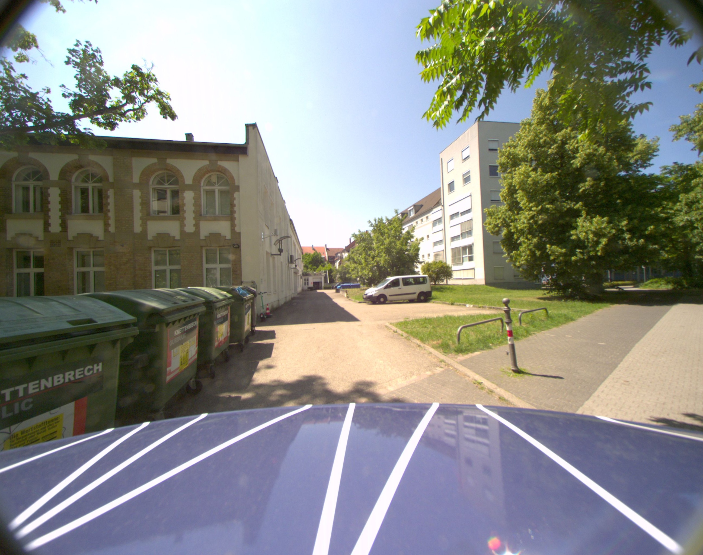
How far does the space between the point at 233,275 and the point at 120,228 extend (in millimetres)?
4843

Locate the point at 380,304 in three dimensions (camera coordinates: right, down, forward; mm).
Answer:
(1846, 1616, 16609)

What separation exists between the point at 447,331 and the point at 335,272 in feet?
223

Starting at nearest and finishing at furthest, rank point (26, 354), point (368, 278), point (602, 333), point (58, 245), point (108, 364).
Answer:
point (26, 354) → point (108, 364) → point (602, 333) → point (58, 245) → point (368, 278)

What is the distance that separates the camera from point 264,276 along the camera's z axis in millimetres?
12277

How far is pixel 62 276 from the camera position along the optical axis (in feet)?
33.0

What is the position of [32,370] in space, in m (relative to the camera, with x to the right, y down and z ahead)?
(-1.78, 0.50, 1.37)

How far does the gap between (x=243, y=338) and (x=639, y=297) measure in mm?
23499

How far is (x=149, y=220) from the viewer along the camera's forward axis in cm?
1058

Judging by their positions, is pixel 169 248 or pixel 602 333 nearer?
pixel 602 333

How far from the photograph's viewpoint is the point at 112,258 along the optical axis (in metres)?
10.3

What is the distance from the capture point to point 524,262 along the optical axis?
14.5 meters

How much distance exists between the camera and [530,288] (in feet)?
98.3

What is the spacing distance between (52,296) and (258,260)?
8.19m

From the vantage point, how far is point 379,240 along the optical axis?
79.9 feet

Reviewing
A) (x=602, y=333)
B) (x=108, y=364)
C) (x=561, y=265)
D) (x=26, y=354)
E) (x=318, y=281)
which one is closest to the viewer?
(x=26, y=354)

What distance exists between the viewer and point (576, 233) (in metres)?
12.3

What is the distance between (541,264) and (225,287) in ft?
54.6

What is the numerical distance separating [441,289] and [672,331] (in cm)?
1791

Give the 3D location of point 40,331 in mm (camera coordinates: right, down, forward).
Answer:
(-2082, 340, 1646)

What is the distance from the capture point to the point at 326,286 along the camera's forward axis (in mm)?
65636
